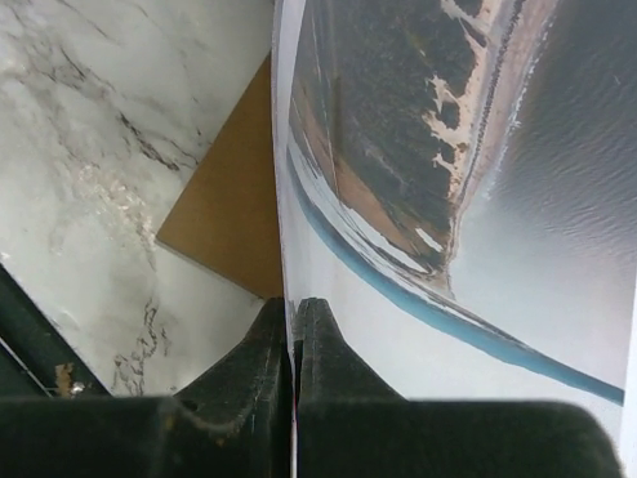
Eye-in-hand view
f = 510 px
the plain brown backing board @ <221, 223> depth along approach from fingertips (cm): 5.9
